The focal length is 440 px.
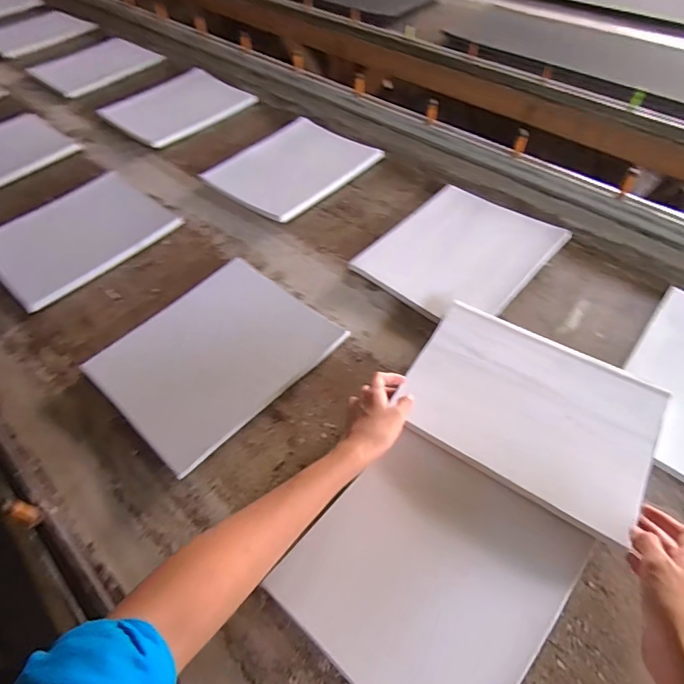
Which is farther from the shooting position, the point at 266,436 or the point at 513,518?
the point at 266,436

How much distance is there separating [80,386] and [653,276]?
0.82 meters

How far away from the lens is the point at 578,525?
1.424 ft

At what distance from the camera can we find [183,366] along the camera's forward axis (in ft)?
1.84

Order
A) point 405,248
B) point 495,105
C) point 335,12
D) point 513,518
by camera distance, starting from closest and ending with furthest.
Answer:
1. point 513,518
2. point 405,248
3. point 495,105
4. point 335,12

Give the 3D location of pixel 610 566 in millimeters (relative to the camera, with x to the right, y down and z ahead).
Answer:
(260, 218, 428)

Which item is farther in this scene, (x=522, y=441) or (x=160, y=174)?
(x=160, y=174)

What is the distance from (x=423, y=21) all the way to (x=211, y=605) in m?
1.74

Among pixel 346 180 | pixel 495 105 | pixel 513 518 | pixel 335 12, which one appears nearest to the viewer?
pixel 513 518

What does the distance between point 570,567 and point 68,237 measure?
0.94m

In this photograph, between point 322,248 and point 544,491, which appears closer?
point 544,491

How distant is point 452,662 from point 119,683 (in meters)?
0.28

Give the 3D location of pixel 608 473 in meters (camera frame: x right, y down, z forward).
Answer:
(0.276, 0.136, 0.458)

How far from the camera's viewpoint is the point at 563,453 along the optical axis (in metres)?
0.48

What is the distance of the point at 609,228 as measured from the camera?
72.3 cm

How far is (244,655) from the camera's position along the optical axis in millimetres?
403

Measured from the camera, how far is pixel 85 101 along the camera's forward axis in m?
1.08

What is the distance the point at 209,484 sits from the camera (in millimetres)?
500

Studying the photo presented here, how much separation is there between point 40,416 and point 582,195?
893 millimetres

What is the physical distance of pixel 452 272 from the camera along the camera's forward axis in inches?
26.06

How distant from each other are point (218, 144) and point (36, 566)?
2.702ft

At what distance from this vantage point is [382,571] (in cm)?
43.2

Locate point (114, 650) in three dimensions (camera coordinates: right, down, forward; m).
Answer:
(-0.128, 0.173, 0.248)
